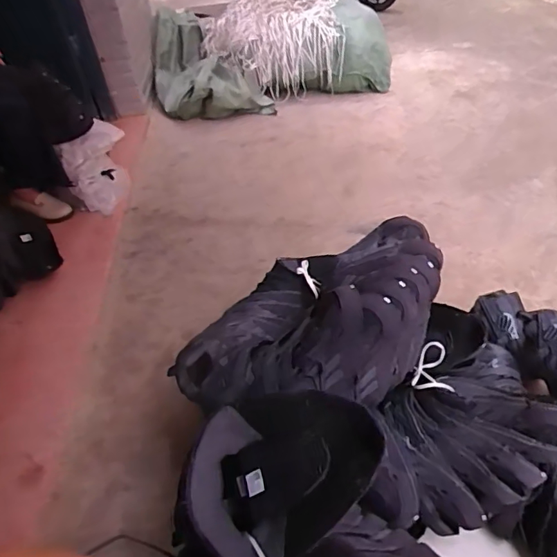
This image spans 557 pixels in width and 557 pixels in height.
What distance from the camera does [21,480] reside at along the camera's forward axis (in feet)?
3.17

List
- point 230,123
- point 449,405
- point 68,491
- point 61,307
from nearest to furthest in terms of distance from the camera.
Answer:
point 449,405 → point 68,491 → point 61,307 → point 230,123

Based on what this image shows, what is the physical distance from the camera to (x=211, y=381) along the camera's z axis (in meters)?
0.83

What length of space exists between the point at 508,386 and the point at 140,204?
1361 millimetres

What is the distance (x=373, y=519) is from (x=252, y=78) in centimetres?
221.4

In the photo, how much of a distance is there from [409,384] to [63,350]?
894 millimetres

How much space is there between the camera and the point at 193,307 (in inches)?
53.65

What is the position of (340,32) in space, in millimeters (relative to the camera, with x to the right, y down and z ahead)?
(307, -1219, 2354)

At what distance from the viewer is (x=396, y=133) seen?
7.312 ft

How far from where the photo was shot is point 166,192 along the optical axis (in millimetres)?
1791

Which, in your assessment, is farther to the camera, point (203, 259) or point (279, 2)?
point (279, 2)

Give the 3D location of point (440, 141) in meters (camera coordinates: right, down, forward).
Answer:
(0.740, -0.623, 2.166)

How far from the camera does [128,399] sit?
3.699ft

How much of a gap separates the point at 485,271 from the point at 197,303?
862 millimetres

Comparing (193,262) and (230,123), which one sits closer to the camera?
(193,262)

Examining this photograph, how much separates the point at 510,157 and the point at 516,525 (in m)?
1.53

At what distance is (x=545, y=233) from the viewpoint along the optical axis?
1547 millimetres

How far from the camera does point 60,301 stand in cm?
140.3

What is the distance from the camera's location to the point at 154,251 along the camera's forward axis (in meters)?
1.57

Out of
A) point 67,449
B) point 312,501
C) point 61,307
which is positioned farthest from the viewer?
point 61,307

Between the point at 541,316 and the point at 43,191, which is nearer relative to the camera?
the point at 541,316

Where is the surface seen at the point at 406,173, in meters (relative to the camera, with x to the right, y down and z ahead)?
(0.530, -0.436, 1.971)

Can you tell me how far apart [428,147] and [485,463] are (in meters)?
1.65
